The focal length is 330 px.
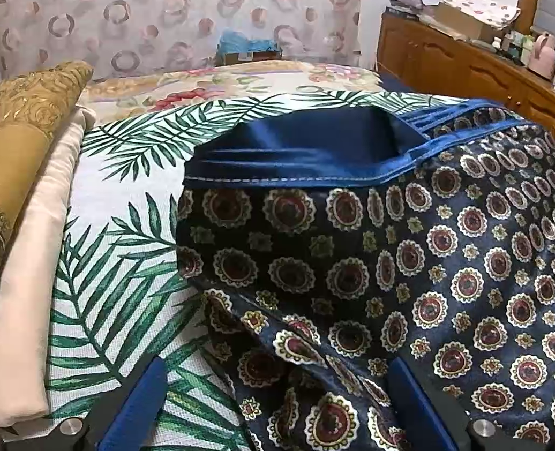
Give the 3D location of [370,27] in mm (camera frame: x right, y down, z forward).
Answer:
(578, -1288, 1787)

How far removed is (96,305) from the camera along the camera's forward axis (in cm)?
13.4

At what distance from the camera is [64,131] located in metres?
0.194

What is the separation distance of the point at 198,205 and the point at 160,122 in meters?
0.184

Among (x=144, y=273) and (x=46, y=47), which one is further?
(x=46, y=47)

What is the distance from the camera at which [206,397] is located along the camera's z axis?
4.25 inches

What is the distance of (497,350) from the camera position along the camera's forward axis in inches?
4.39

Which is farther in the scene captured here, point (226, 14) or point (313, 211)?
point (226, 14)

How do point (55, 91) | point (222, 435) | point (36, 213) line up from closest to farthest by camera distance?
point (222, 435) → point (36, 213) → point (55, 91)

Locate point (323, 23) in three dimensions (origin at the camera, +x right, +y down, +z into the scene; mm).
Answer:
(267, -1227, 1709)

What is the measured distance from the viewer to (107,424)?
0.065 m

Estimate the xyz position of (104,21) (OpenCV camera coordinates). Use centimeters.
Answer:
(-91.6, -115.9, 137.4)

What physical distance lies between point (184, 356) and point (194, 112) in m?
0.212

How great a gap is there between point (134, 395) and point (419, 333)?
106 millimetres

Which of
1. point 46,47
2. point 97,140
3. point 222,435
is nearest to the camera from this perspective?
point 222,435

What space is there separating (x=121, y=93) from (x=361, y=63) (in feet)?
5.025

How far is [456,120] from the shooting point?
0.182 meters

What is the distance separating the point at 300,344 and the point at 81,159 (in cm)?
22.0

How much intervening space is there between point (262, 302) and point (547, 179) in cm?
20.8

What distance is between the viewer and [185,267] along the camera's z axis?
11.6cm

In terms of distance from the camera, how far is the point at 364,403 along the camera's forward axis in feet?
0.268

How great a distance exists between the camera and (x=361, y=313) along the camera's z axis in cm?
11.2

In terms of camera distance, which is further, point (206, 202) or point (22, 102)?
point (22, 102)
